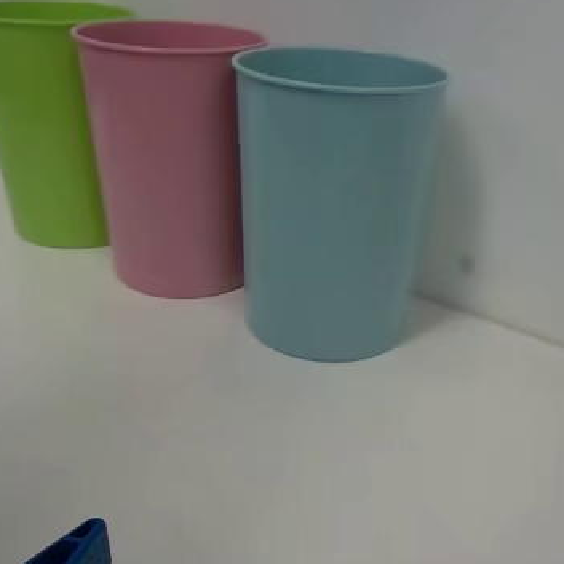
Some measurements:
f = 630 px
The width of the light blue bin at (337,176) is 146 millimeters.
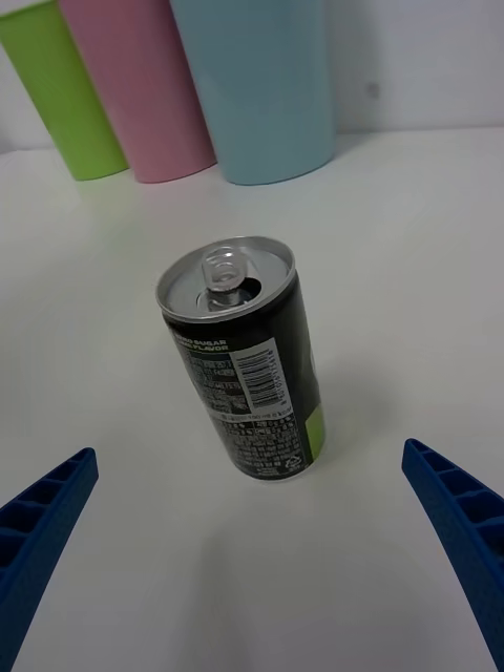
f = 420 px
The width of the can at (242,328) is 49 millimeters.
